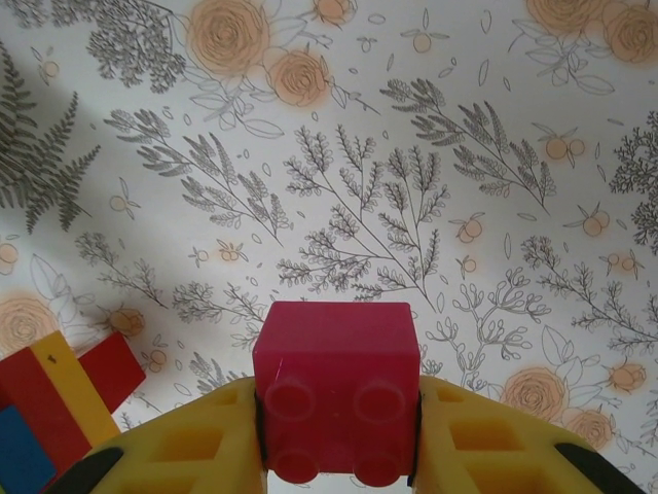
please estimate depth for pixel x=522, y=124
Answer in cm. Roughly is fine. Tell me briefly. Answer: The camera sees pixel x=522, y=124 at a depth of 21 cm.
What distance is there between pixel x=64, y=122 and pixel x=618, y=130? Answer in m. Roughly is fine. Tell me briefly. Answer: As the crow flies, pixel x=64, y=122 to pixel x=618, y=130 is 0.29 m.
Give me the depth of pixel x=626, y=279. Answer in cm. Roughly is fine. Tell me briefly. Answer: From where the picture was taken, pixel x=626, y=279 is about 22 cm away.
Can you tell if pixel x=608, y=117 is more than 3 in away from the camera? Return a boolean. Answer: True
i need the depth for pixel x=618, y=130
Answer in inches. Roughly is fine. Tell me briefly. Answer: Along the camera's viewing axis, pixel x=618, y=130 is 8 in out.
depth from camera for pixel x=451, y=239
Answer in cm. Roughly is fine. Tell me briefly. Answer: Relative to the camera, pixel x=451, y=239 sits at a depth of 22 cm.
